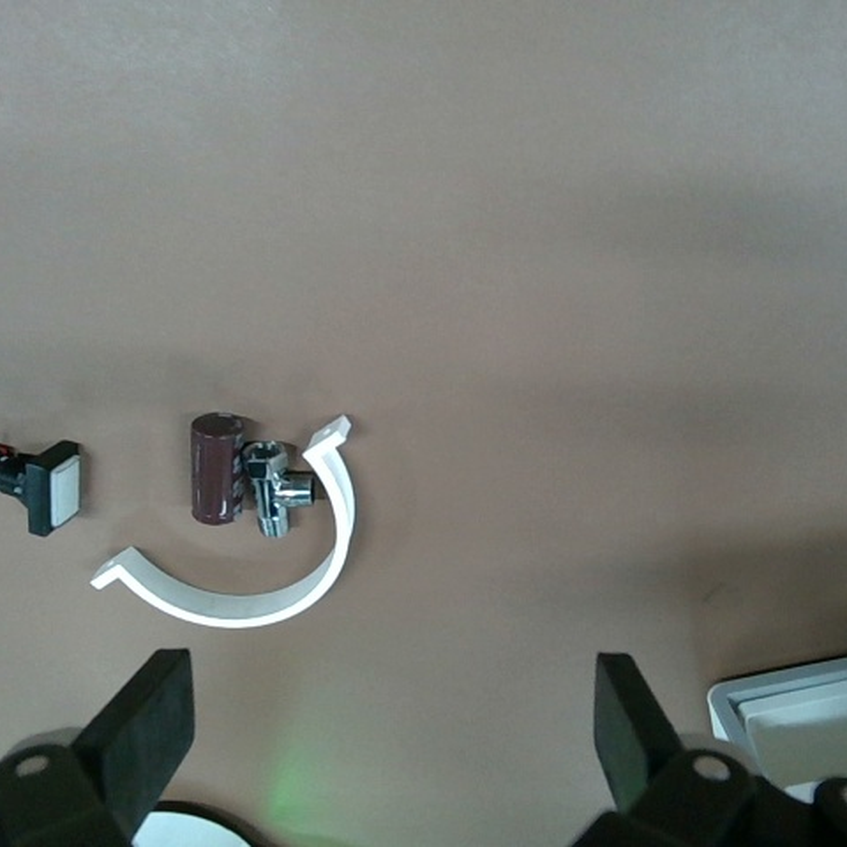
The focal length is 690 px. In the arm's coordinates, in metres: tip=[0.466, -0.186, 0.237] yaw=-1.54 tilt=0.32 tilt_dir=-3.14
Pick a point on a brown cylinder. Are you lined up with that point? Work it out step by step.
Brown cylinder: pixel (216, 466)
Where the gripper would land: (420, 369)
Offset right in the picture ≈ -0.117 m
Offset up in the picture ≈ -0.049 m
Picture right, in the arm's axes = (cos(yaw), sin(yaw)) = (cos(-1.54), sin(-1.54)) = (0.031, -1.000)
Picture up, in the arm's axes = (-sin(yaw), cos(yaw)) = (1.000, 0.031)
Move = offset right × picture right + offset up × picture up = -0.117 × (0.031, -1.000) + (-0.049) × (1.000, 0.031) = (-0.053, 0.115) m
New position = tip + move = (0.466, -0.186) + (-0.053, 0.115) = (0.413, -0.071) m
Distance to move = √((-0.053)² + 0.115²) = 0.127 m
Lined up (within 0.02 m)? 0.127 ≥ 0.02, so no
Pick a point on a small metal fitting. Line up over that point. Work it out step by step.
Small metal fitting: pixel (276, 486)
Where the gripper would land: (420, 369)
Offset right in the picture ≈ -0.086 m
Offset up in the picture ≈ -0.066 m
Picture right, in the arm's axes = (cos(yaw), sin(yaw)) = (cos(-1.54), sin(-1.54)) = (0.031, -1.000)
Picture up, in the arm's axes = (-sin(yaw), cos(yaw)) = (1.000, 0.031)
Move = offset right × picture right + offset up × picture up = -0.086 × (0.031, -1.000) + (-0.066) × (1.000, 0.031) = (-0.069, 0.084) m
New position = tip + move = (0.466, -0.186) + (-0.069, 0.084) = (0.397, -0.102) m
Distance to move = √((-0.069)² + 0.084²) = 0.109 m
Lined up before moving (within 0.02 m)? 0.109 ≥ 0.02, so no
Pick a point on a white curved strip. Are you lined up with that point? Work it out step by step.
White curved strip: pixel (246, 602)
Where the gripper would land: (420, 369)
Offset right in the picture ≈ -0.119 m
Offset up in the picture ≈ -0.160 m
Picture right, in the arm's axes = (cos(yaw), sin(yaw)) = (cos(-1.54), sin(-1.54)) = (0.031, -1.000)
Picture up, in the arm's axes = (-sin(yaw), cos(yaw)) = (1.000, 0.031)
Move = offset right × picture right + offset up × picture up = -0.119 × (0.031, -1.000) + (-0.160) × (1.000, 0.031) = (-0.164, 0.114) m
New position = tip + move = (0.466, -0.186) + (-0.164, 0.114) = (0.302, -0.072) m
Distance to move = √((-0.164)² + 0.114²) = 0.200 m
Lined up (within 0.02 m)? 0.200 ≥ 0.02, so no
